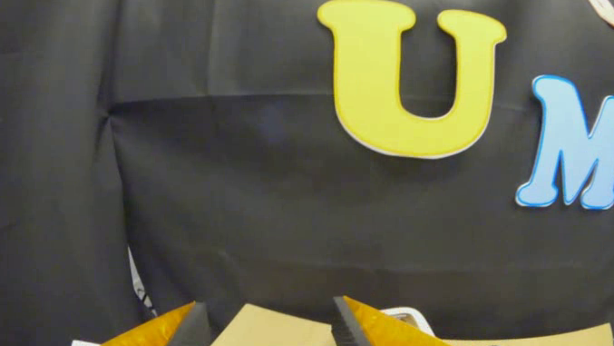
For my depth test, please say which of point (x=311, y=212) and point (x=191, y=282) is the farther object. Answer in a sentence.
Comparing point (x=311, y=212) with point (x=191, y=282), the object at greater depth is point (x=191, y=282).
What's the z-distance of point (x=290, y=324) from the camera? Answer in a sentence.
Relative to the camera, point (x=290, y=324) sits at a depth of 61.6 cm.
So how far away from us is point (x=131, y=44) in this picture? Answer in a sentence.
Point (x=131, y=44) appears at a camera distance of 56.3 cm.
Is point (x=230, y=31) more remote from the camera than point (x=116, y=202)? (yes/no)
no
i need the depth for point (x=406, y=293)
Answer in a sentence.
Point (x=406, y=293) sits 61.1 cm from the camera.
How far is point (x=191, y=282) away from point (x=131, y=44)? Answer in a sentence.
In the real scene, point (x=191, y=282) and point (x=131, y=44) are separated by 75.4 cm, point to point.
